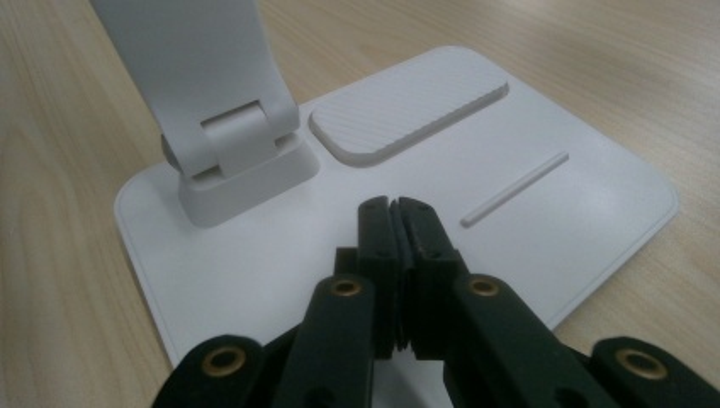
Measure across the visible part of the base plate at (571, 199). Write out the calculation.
Physical span ≈ 18.6 cm
Edges: (124, 240), (669, 185)
Span in the image = √((669 - 124)² + (240 - 185)²) = 548 px
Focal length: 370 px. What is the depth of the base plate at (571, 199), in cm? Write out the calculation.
Depth = focal length × physical span / span in the image = 370 × 18.6 / 548 = 12.6 cm
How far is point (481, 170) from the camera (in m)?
0.13
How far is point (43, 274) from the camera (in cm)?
12.6
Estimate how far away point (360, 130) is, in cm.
13.9
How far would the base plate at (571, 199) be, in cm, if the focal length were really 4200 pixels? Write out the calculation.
Depth = focal length × physical span / span in the image = 4200 × 18.6 / 548 = 142.6 cm
